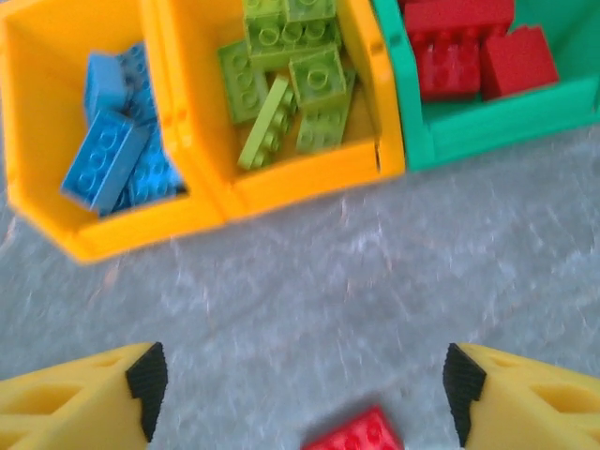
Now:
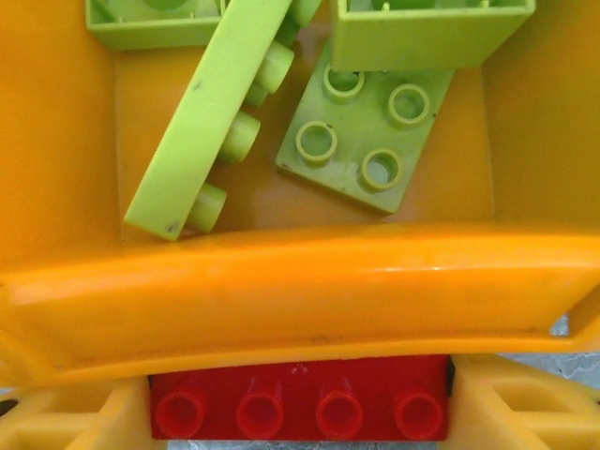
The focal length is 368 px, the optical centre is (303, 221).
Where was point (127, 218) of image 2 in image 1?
[251, 150]
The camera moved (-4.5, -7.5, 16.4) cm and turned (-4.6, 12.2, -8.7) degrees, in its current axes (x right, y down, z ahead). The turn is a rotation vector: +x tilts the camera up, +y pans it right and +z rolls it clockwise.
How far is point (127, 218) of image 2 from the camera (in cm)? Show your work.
Same point in image 1: (251, 150)
Lens distortion: small
Without the rotation = (251, 150) rotated by (4.6, -12.2, 8.7) degrees = (180, 100)
Disparity in y = 100 − 218 = -118 px
Pixels from centre = 100 − 221 = -121 px
Depth = (focal length × move down − pixels from centre × move ahead) ÷ disparity = (368 × (-7.5) − (-121) × 16.4) ÷ (-118) = (-2760 − (-1984.4)) ÷ (-118) = -775.6 ÷ (-118) = 6.6 cm
